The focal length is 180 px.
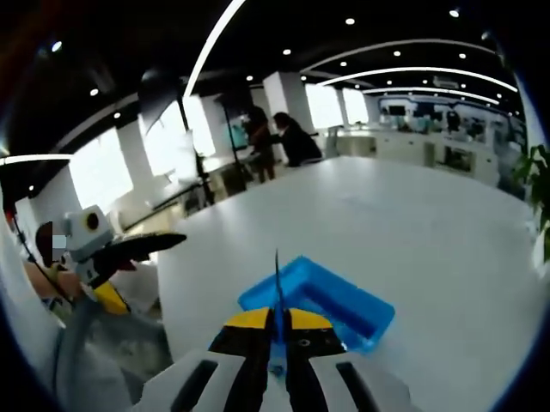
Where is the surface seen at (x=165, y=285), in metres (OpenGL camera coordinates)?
(-0.266, -0.155, -0.355)

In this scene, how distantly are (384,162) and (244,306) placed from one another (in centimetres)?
98.4

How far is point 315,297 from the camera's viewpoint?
10.29 inches

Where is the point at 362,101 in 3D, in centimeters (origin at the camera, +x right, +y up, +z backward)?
(285.7, 398.9, -466.5)

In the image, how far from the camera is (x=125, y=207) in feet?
9.897

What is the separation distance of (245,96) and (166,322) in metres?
1.832

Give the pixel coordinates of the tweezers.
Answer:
(277,278)

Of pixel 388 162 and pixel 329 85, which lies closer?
pixel 388 162

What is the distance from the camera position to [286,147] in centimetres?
185.5

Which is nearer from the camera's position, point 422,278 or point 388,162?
point 422,278

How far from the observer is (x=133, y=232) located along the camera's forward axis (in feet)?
9.494

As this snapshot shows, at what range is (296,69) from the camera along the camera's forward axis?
9.563ft

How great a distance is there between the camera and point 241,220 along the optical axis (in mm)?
574

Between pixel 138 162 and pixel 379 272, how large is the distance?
171.53 inches

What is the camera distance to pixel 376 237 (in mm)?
353

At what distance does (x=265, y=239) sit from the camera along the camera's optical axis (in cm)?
44.4

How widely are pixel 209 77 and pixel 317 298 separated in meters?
4.015

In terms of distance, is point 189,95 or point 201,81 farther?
point 189,95
